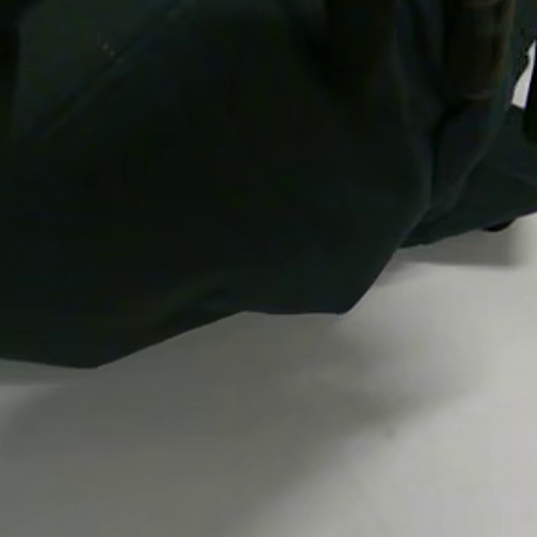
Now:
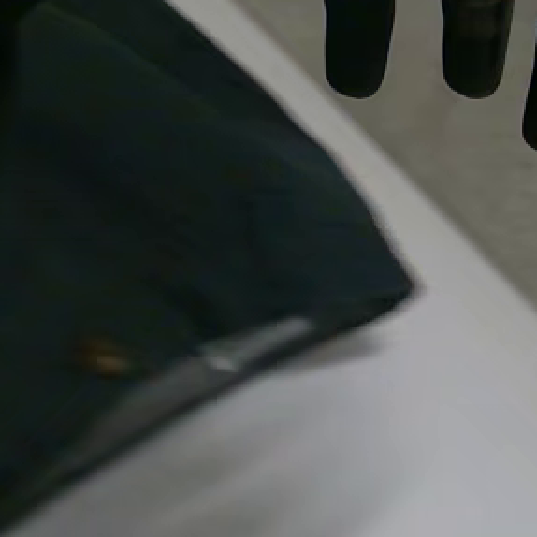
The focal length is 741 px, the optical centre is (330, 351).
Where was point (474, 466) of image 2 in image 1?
out of view
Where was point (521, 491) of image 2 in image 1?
out of view
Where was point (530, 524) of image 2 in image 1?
out of view
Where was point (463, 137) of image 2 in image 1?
out of view
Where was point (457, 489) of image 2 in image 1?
out of view
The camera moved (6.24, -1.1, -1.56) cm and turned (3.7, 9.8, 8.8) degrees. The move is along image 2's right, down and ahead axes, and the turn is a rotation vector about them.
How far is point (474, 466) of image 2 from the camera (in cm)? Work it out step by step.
Match in image 1: out of view, so can't triangulate
Estimated depth ~ 41.9 cm
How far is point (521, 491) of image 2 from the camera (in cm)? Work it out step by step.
Match in image 1: out of view, so can't triangulate
Estimated depth ~ 43.3 cm
